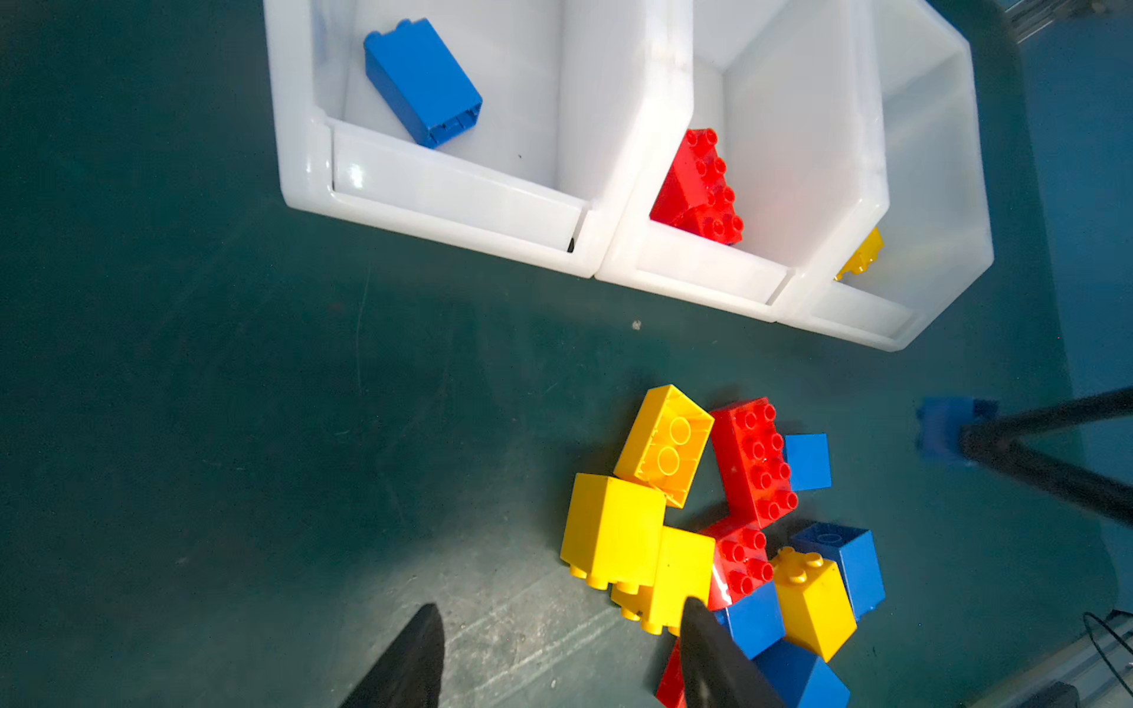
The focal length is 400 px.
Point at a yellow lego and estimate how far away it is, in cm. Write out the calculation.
Location: (662, 451)
Edge pixels: (631, 429), (700, 458)
Apparent size = sqrt((700 - 631)^2 + (458 - 429)^2) = 75 px
Actual size: about 3.7 cm
Depth = focal length * actual size / apparent size = 400 * 3.7 / 75 = 19.7 cm
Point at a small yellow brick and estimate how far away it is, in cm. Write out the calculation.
Location: (655, 606)
Edge pixels: (640, 621), (707, 537)
Apparent size = sqrt((707 - 640)^2 + (621 - 537)^2) = 107 px
Actual size: about 4.6 cm
Depth = focal length * actual size / apparent size = 400 * 4.6 / 107 = 17.2 cm
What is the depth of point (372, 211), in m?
0.141
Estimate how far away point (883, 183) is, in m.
0.191
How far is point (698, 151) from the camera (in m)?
0.221
